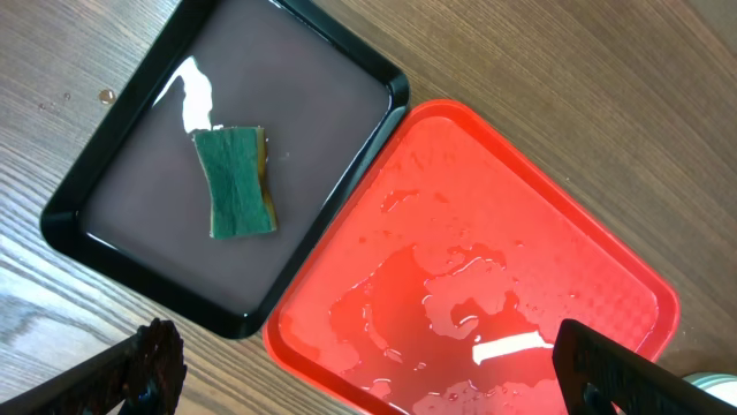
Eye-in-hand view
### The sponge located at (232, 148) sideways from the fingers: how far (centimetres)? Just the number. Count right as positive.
-11.2

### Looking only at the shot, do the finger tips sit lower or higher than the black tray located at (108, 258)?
lower

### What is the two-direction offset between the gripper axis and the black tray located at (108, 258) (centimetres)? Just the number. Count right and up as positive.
[-21.7, -10.2]

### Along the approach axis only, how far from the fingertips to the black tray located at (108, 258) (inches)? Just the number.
7.4

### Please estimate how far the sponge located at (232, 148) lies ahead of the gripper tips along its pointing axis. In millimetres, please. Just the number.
224

